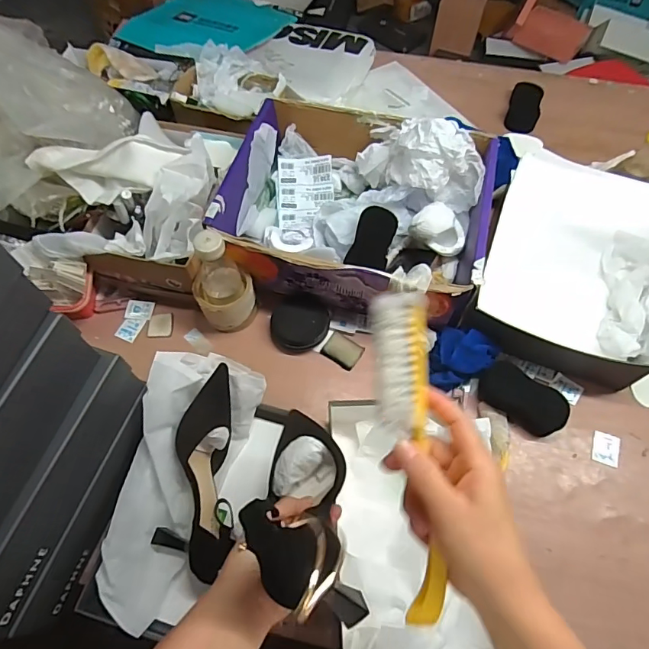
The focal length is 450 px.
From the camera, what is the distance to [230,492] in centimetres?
63.2

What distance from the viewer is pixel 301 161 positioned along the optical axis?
2.757 ft

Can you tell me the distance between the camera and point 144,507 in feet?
1.921

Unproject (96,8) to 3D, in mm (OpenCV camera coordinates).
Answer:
(-944, -1308, 1884)

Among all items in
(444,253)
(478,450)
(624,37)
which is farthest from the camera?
(624,37)

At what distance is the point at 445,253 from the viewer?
2.388 ft

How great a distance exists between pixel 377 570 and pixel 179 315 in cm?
48.7

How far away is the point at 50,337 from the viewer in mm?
432

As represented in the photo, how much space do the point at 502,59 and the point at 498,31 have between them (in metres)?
0.175

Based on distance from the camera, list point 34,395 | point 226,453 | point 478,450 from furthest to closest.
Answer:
point 226,453 → point 34,395 → point 478,450

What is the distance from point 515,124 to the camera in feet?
3.171

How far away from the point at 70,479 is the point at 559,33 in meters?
2.462

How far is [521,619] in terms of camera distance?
0.900 feet

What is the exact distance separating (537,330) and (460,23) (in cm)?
183.5

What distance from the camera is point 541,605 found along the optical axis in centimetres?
28.0

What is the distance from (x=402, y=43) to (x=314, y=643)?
2.489m

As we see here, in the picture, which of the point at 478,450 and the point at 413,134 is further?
the point at 413,134

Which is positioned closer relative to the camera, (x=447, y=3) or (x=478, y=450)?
(x=478, y=450)

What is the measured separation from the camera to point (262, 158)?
2.569ft

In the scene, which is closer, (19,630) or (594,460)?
(19,630)

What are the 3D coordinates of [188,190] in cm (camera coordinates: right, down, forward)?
(-20.8, -20.5, 69.7)

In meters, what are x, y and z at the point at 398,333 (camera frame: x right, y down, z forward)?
(0.054, 0.006, 0.331)

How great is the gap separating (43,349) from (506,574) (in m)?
0.425
